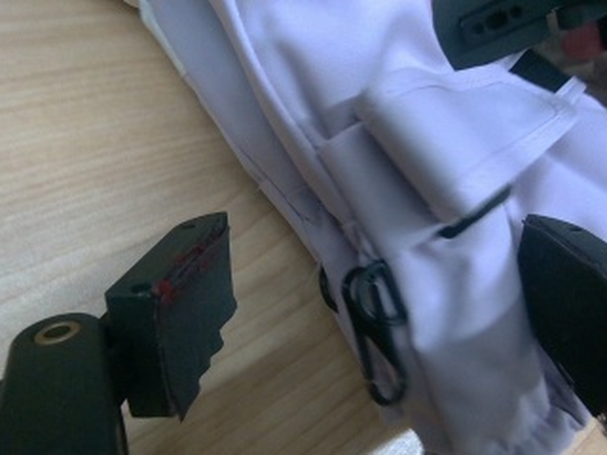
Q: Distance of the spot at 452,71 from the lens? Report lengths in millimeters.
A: 102 mm
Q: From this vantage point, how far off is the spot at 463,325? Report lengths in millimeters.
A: 82 mm
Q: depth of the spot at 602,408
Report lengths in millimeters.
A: 68 mm
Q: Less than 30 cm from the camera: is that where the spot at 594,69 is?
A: yes
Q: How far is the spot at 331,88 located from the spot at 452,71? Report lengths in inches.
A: 1.4 in
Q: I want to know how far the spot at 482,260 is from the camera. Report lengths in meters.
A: 0.083 m
